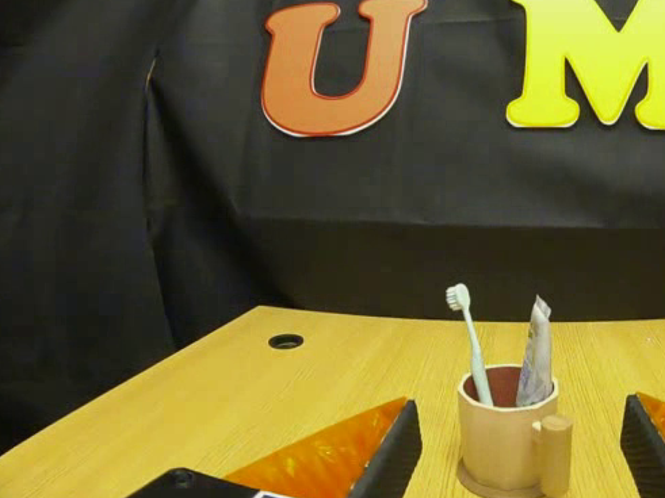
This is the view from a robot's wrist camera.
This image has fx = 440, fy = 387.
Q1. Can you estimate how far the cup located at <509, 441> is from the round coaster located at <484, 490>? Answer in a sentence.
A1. It comes to 70 mm.

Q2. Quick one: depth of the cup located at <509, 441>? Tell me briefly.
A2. Somewhere near 255 mm.

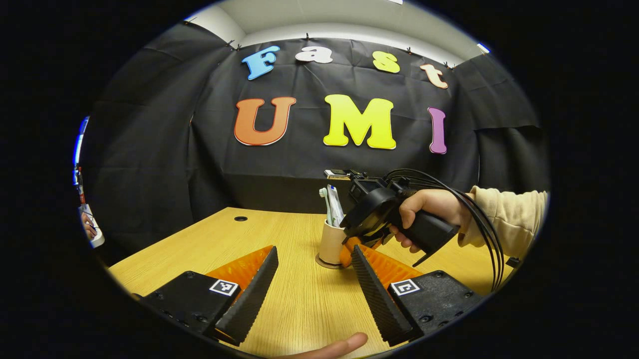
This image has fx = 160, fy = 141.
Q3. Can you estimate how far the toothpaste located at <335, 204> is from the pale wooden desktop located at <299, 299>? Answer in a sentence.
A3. It comes to 212 mm.

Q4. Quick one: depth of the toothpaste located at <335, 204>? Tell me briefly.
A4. Somewhere near 301 mm.

